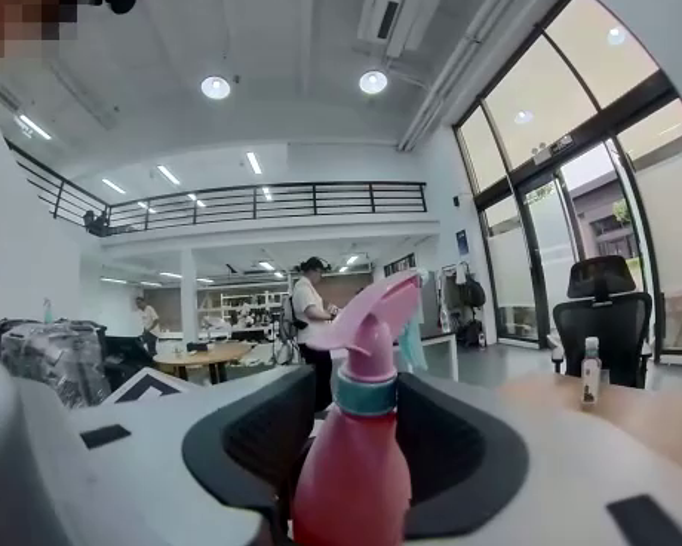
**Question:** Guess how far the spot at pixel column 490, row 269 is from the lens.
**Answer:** Roughly 3.48 metres

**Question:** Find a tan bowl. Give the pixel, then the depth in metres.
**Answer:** Not in frame

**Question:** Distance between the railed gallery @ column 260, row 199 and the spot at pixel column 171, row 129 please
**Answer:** Roughly 2.95 metres

